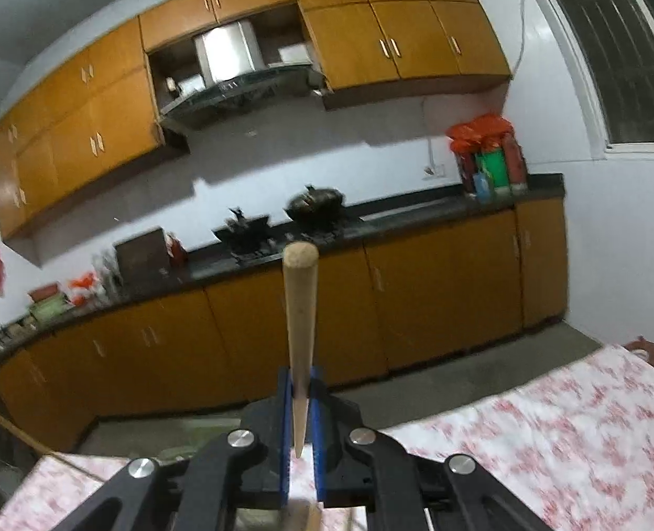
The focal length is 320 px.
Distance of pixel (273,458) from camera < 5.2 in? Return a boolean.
true

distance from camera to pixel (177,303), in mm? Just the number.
1425

